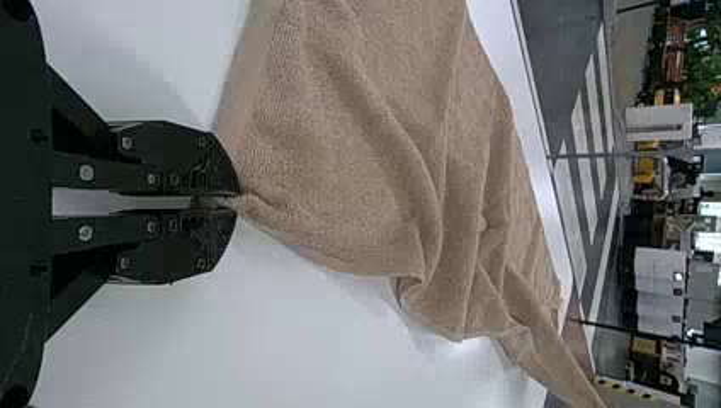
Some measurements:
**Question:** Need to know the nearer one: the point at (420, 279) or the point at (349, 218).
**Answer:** point at (349, 218)

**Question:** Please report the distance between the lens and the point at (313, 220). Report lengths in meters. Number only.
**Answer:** 0.243

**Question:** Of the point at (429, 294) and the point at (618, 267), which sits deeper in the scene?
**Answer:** point at (618, 267)

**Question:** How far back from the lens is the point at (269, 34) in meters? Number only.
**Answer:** 0.222

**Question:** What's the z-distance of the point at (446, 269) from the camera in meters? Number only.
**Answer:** 0.365

